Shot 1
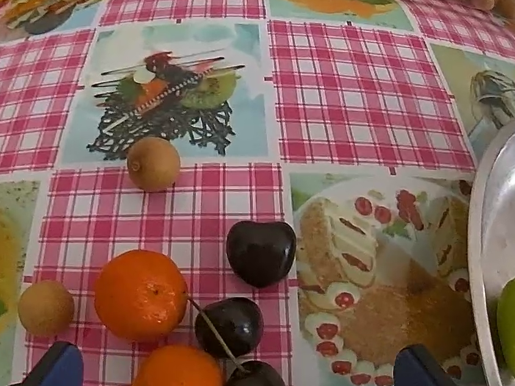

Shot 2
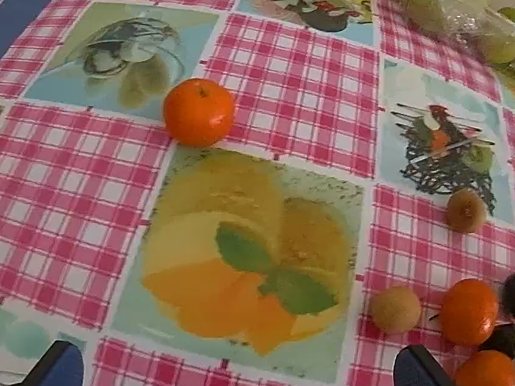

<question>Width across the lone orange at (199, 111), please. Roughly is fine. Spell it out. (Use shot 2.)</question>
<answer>Four centimetres.</answer>
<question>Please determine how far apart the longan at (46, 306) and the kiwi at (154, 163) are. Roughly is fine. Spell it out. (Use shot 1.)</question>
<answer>Eight centimetres.</answer>
